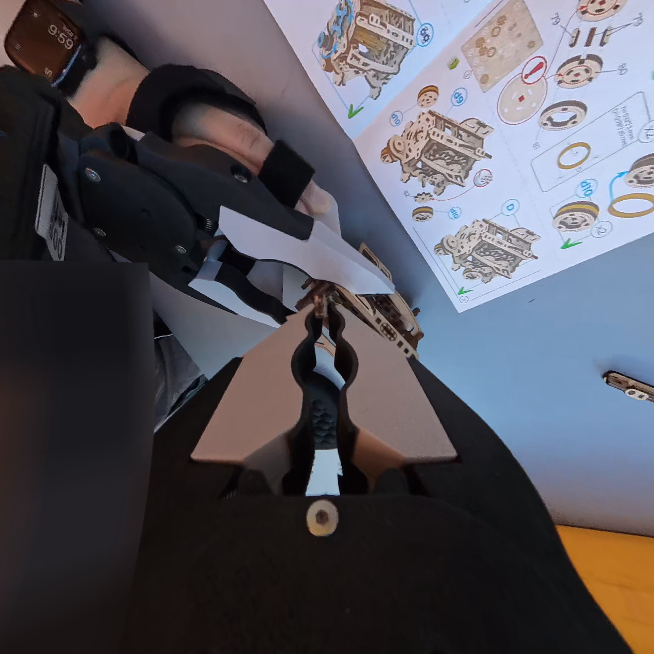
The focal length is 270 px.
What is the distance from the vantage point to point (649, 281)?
0.574 ft

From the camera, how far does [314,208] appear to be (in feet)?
0.513

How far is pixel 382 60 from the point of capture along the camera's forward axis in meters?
0.157

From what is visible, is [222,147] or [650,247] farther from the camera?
[650,247]

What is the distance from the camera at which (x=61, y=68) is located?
14.8 cm

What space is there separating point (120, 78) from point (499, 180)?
23.0 centimetres

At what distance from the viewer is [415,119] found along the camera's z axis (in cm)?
16.8

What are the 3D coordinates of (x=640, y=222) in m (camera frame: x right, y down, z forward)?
(0.185, -0.061, 0.162)

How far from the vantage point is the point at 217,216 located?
0.124m

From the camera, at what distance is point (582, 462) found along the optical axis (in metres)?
0.264

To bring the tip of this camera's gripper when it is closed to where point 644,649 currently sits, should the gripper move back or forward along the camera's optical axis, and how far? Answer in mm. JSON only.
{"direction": "forward", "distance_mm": 69}

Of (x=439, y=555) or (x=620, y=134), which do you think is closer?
(x=439, y=555)

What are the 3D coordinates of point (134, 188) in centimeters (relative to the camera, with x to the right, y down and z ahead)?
(-8.0, -5.8, 11.4)

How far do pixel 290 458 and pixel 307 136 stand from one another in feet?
0.682

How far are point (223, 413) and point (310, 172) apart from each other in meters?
0.120

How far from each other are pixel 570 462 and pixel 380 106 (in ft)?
1.159

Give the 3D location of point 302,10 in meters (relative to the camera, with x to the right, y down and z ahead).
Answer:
(-0.014, -0.182, 0.158)

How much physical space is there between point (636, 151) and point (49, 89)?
0.283m

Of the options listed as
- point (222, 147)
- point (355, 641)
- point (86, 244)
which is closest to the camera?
point (355, 641)

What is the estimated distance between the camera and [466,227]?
190 millimetres

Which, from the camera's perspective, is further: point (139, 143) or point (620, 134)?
point (620, 134)

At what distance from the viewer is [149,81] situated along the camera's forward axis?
0.120 metres

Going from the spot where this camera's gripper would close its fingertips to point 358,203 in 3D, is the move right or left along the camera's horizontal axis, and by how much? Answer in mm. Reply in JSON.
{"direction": "right", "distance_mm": 25}

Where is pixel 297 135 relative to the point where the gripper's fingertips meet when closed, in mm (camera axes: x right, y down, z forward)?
(-19, -123, 42)

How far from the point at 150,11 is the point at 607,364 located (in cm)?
41.1

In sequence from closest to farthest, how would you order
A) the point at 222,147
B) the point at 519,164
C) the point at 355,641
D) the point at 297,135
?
the point at 355,641 → the point at 222,147 → the point at 519,164 → the point at 297,135

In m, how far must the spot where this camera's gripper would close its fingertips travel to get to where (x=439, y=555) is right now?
0.121
